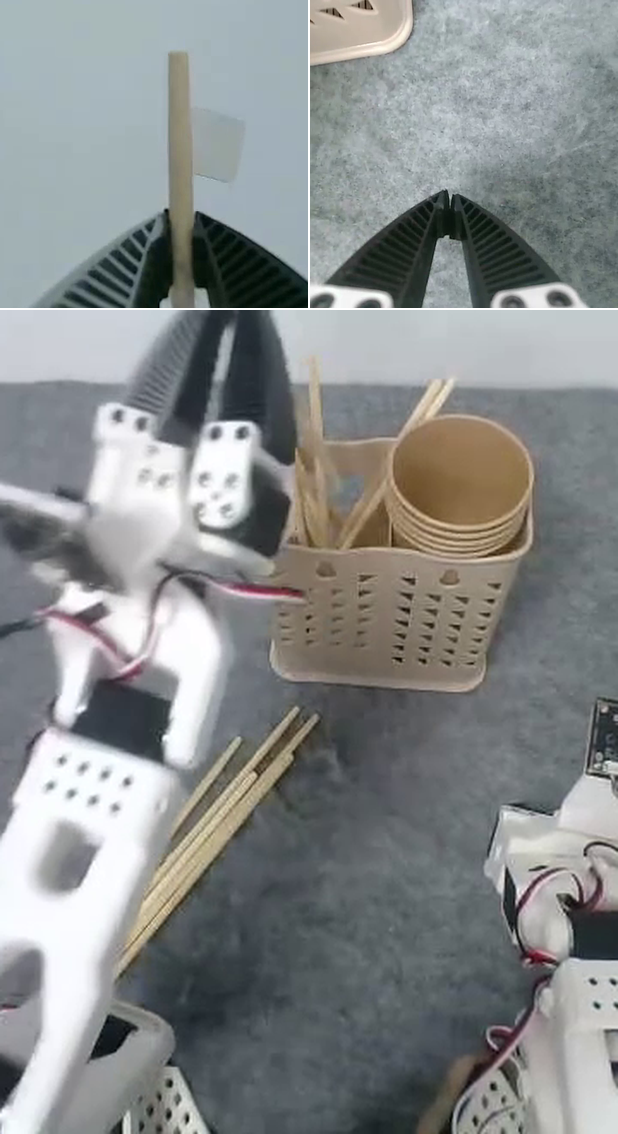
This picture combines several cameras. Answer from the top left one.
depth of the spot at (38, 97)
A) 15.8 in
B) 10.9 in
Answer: A)
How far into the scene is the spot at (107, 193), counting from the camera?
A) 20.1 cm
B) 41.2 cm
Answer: B)
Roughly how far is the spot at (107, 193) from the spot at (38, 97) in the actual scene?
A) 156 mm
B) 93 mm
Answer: B)
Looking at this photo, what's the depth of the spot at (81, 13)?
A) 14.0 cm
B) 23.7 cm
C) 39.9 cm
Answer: C)
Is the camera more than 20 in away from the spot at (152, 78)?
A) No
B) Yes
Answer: A)
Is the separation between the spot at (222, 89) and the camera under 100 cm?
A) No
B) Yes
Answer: B)
